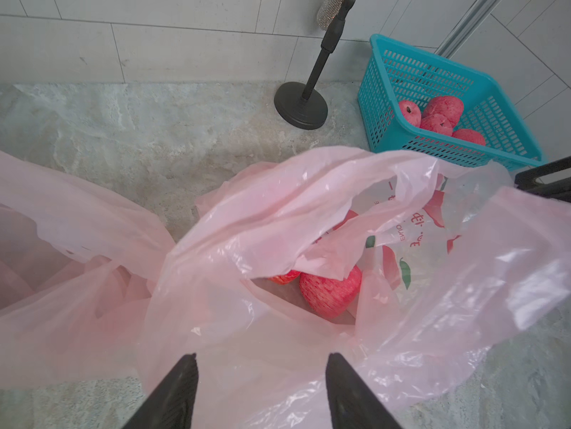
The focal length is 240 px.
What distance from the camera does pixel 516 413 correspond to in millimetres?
357

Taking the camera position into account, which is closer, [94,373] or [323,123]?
[94,373]

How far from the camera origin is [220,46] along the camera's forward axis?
44.3 centimetres

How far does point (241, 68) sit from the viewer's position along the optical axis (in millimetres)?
489

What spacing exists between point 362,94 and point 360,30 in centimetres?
12.9

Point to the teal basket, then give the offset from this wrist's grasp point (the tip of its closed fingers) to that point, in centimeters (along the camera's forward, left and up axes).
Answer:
(382, 96), offset (37.2, -18.3, 25.6)

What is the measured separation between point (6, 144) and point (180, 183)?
0.212m

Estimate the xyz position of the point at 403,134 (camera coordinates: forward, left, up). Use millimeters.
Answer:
(436, -201, 127)

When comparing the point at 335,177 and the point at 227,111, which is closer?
the point at 335,177

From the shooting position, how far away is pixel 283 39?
0.487m

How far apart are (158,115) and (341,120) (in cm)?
35.6

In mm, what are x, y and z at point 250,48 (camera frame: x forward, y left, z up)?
(471, 71, 300)

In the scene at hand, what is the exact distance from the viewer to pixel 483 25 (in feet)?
2.128

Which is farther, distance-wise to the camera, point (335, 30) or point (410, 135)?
point (410, 135)

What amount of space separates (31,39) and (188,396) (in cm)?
51.5

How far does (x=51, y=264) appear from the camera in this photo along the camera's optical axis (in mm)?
237

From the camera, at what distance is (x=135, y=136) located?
339mm

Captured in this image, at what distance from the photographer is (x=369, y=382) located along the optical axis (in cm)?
17.2
